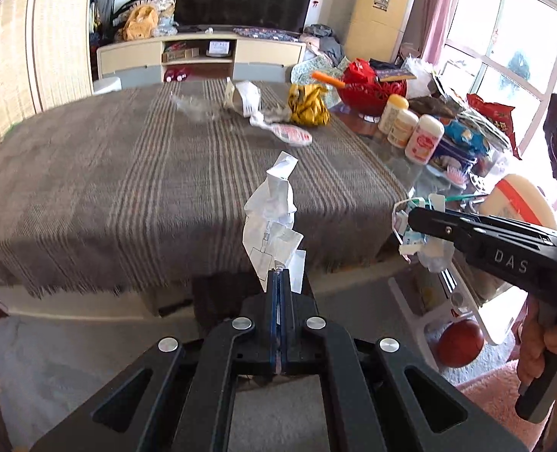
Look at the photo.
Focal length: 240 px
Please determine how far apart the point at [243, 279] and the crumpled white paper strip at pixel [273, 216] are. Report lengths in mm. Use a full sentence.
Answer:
Going straight from the point at [243, 279] to the crumpled white paper strip at pixel [273, 216] covers 247 millimeters.
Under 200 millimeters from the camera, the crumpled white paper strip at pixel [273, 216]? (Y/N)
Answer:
Y.
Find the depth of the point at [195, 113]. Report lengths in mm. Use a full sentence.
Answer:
The distance from the camera to the point at [195, 113] is 401 millimeters.
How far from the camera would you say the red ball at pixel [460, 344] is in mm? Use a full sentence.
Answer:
The distance between the lens and the red ball at pixel [460, 344] is 443 millimeters.
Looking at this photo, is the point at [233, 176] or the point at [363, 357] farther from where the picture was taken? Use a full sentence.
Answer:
As for the point at [233, 176] and the point at [363, 357], the farther away is the point at [233, 176].
